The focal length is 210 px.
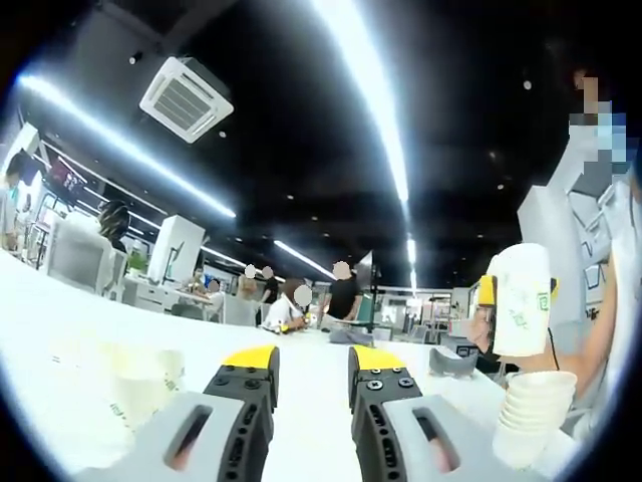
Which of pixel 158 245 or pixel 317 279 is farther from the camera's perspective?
pixel 317 279

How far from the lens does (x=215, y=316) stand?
2.833 meters

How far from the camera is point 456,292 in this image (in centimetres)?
558.7

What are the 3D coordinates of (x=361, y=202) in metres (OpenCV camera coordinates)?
(0.671, -0.763, 3.177)

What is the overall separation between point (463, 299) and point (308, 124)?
644.7 cm

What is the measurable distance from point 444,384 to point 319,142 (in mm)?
2408

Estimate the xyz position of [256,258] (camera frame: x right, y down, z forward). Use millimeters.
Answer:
(-1792, 194, 5993)

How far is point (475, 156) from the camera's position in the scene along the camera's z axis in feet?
5.785

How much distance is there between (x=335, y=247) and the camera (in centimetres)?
501.6

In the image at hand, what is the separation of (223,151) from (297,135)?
1098mm

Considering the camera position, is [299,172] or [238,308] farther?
[299,172]

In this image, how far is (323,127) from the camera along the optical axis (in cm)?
197.3

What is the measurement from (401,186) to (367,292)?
56.34 inches

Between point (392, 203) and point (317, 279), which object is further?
point (317, 279)

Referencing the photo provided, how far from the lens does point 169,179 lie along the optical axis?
3.179 meters

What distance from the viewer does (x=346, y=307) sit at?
6.259ft

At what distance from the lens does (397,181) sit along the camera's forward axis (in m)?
2.376
